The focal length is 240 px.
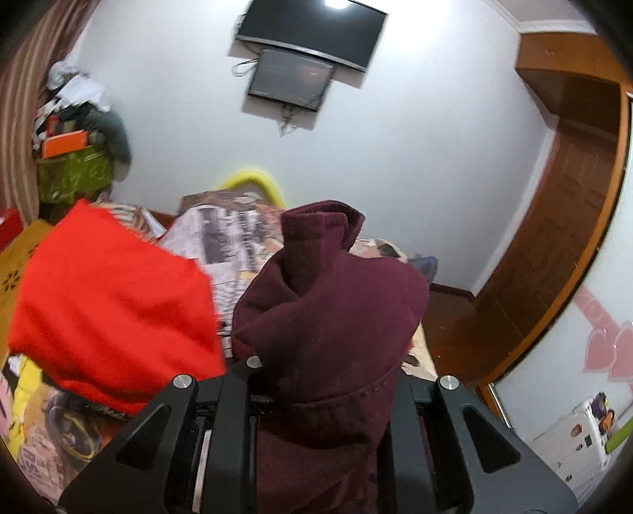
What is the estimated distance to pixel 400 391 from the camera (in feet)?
0.223

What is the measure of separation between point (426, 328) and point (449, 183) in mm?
980

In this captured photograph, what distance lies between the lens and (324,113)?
44.95 inches

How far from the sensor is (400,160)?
1319mm

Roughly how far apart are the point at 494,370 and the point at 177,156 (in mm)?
2188

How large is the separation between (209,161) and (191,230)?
0.904 meters

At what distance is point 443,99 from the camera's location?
1102 mm

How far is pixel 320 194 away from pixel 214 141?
2.270 feet

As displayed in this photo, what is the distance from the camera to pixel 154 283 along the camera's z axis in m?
0.232

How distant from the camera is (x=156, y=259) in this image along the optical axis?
0.257 m

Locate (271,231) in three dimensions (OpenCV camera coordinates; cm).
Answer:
(-12.5, -6.5, 66.5)

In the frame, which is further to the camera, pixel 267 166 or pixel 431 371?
pixel 267 166

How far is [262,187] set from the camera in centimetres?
131.5

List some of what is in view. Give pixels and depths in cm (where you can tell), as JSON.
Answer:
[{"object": "bright red cloth", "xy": [115, 312], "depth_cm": 16.4}, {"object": "wooden wardrobe", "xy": [561, 221]}, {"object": "patterned bedspread", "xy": [225, 237], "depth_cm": 55.3}]

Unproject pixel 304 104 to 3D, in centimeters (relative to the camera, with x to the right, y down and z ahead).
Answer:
(-5.9, -74.3, 104.5)

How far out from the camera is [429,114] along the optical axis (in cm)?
115.8

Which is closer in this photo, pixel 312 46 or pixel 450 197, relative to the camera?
pixel 312 46

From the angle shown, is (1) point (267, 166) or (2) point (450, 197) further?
(2) point (450, 197)
